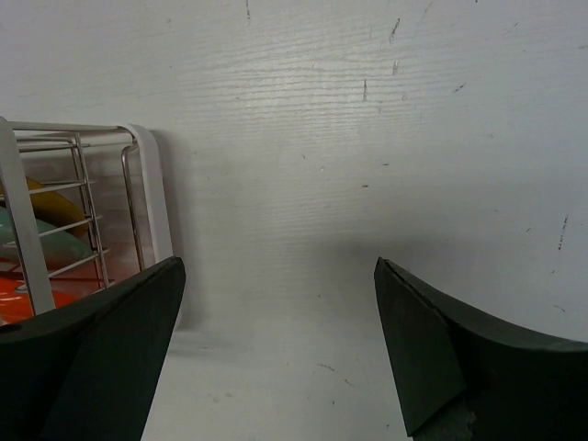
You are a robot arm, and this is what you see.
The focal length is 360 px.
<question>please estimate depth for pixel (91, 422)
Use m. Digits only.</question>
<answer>0.083</answer>
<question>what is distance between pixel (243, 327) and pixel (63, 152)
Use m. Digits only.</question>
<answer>0.220</answer>
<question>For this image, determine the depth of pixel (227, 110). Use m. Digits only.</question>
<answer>0.280</answer>
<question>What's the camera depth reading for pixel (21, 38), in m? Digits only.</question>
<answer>0.300</answer>
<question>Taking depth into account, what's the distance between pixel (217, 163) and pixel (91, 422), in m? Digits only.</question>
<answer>0.231</answer>
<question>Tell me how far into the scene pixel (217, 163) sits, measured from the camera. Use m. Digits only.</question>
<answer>0.292</answer>
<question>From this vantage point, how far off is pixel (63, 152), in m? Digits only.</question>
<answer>0.310</answer>
